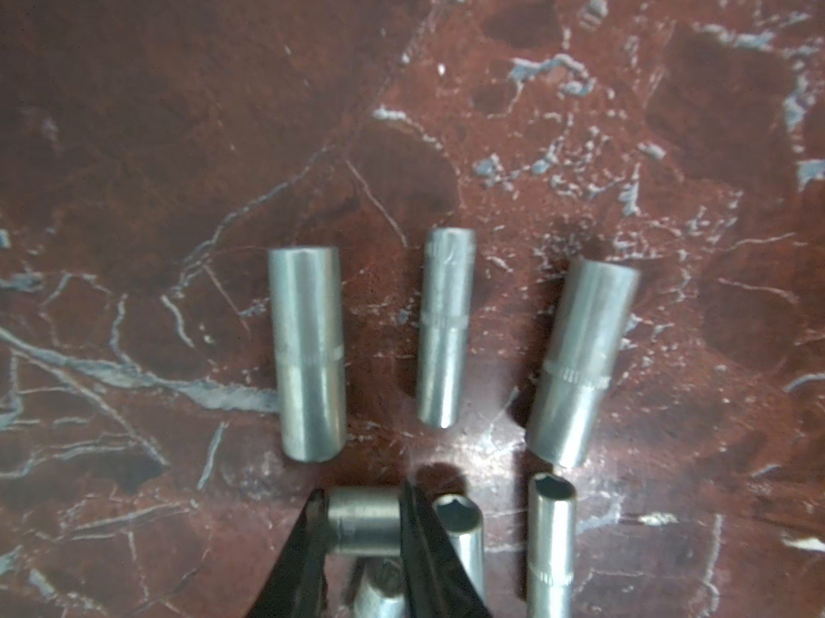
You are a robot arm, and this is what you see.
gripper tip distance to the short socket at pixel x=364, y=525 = 0.006 metres
